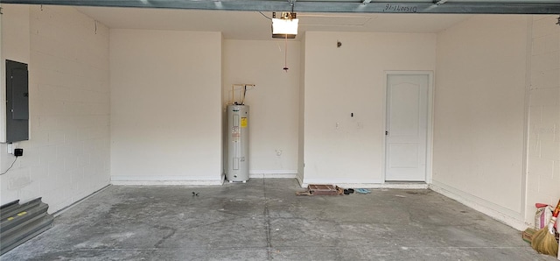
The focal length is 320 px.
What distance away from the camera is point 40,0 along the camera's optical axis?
258 centimetres

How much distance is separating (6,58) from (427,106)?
6.10 metres

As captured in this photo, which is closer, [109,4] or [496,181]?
[109,4]

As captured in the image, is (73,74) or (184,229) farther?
(73,74)

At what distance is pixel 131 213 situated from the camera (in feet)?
14.3

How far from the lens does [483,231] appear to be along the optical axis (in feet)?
12.4

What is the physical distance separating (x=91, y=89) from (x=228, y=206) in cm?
291

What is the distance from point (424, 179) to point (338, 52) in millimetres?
2830

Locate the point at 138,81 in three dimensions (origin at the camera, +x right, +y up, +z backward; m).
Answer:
(-2.58, 0.89, -5.90)

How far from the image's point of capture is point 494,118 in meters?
4.32

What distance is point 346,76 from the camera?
587cm

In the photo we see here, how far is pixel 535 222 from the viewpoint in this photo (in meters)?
3.57

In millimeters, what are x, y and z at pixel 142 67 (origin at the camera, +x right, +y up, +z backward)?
(-2513, 1141, -5895)

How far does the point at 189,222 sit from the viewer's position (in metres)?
3.99

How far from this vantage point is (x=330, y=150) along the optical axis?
594cm

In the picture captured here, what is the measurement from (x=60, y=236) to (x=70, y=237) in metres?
0.12

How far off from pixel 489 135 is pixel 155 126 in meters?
5.40

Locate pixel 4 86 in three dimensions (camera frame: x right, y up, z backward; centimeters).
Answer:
(-280, 45, -329)

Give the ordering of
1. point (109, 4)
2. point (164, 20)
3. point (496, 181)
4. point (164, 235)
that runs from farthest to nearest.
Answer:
1. point (164, 20)
2. point (496, 181)
3. point (164, 235)
4. point (109, 4)

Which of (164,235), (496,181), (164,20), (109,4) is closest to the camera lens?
(109,4)

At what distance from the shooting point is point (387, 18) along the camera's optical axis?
16.5 ft

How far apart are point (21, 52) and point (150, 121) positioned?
2534mm
